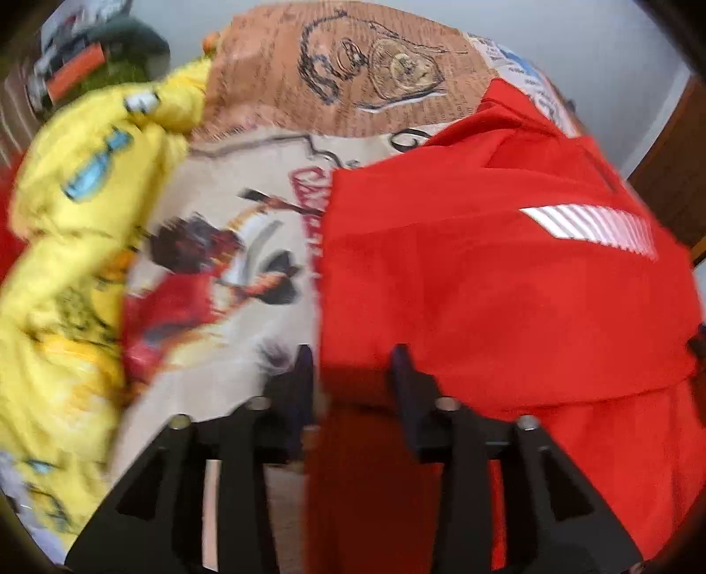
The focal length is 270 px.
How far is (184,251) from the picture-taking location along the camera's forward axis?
19.6cm

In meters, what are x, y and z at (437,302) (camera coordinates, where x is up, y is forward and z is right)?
(-0.009, 0.131, 0.042)

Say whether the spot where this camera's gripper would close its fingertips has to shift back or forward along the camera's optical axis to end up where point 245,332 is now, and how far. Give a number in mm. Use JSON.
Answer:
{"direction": "forward", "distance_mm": 34}

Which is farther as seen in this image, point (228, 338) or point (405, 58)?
point (405, 58)

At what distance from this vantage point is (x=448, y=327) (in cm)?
12.1

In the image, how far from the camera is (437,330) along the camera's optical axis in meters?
0.122

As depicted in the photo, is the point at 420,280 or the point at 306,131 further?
the point at 306,131

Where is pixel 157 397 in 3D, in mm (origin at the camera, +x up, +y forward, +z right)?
(-73, 132, -128)

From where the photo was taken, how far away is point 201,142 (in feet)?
0.790

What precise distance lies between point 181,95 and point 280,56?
0.408 ft

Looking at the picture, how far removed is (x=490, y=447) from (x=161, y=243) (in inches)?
9.58

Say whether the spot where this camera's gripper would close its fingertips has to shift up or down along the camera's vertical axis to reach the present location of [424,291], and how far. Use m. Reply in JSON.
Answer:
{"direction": "up", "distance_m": 0.031}

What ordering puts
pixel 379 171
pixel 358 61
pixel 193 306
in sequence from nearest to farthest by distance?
pixel 193 306 < pixel 379 171 < pixel 358 61

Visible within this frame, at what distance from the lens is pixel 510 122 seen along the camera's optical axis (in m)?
0.209

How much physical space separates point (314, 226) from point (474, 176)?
5.48 inches

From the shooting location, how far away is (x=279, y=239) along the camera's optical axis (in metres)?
0.215

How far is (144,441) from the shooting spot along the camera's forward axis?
4.47 inches

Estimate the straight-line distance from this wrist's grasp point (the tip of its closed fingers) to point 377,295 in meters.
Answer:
0.034

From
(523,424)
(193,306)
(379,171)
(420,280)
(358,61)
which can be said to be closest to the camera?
(523,424)

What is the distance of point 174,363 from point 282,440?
12.9 cm

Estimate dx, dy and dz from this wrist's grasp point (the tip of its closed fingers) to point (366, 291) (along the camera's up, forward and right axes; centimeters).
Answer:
(3.1, 1.5, 0.7)

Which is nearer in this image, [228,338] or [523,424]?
[523,424]

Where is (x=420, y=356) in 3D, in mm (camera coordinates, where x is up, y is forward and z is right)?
(-32, 116, 30)

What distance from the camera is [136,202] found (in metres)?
0.151

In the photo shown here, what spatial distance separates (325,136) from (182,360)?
0.904ft

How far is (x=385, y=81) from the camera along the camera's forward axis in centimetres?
29.0

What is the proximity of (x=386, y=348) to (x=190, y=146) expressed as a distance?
286mm
